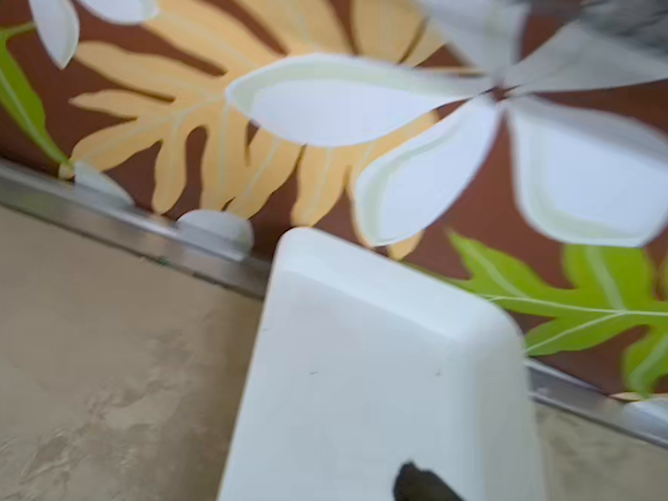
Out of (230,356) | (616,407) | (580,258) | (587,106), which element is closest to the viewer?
(587,106)

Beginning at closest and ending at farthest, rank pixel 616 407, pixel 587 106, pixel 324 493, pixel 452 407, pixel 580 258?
pixel 587 106
pixel 324 493
pixel 580 258
pixel 452 407
pixel 616 407

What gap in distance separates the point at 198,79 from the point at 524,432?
11.90 inches

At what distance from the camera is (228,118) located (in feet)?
1.055

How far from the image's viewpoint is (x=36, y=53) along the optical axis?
0.966ft

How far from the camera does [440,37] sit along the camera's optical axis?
0.912 feet

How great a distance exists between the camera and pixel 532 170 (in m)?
0.334

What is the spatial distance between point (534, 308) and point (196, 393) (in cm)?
25.6

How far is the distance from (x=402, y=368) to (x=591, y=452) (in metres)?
0.146

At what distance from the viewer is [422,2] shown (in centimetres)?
26.5

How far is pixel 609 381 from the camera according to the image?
19.49 inches

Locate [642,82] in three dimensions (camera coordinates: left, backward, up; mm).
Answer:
(-142, -295, 78)

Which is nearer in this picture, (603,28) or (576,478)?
(603,28)

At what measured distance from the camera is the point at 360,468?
35.3 centimetres

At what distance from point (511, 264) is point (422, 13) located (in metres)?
0.189

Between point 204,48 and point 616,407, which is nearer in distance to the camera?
point 204,48

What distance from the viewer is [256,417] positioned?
33.6 centimetres

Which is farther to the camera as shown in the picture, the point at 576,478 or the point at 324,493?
the point at 576,478

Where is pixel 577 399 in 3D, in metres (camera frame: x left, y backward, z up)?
(-0.182, -0.484, -0.109)

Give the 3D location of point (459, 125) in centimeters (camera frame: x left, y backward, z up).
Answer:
(-6.6, -31.4, 6.7)

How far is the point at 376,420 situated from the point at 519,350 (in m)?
0.113

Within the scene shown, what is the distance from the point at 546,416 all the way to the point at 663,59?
0.260m

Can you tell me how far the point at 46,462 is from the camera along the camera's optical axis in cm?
26.0
